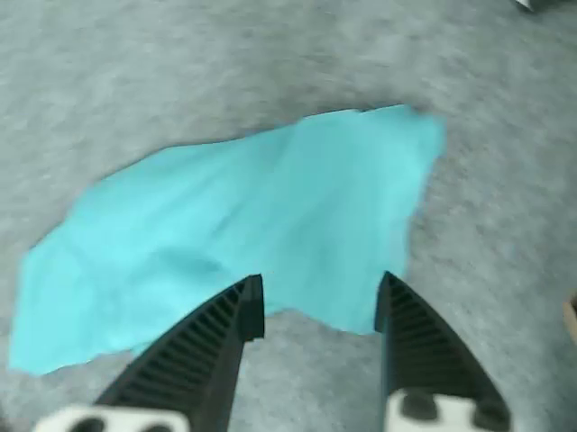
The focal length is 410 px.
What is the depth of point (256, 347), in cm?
28.7
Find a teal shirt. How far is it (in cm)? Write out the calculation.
Position in the image: (244, 226)
Opposite edges: (23, 263), (411, 215)
Span in pixels = √((411 − 23)² + (263 − 215)²) = 391 px
Real span ≈ 28.6 cm
Distance = focal length × real span ÷ span in pixels = 410 × 28.6 ÷ 391 = 30.0 cm
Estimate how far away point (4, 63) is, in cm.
32.4
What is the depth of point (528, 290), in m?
0.264
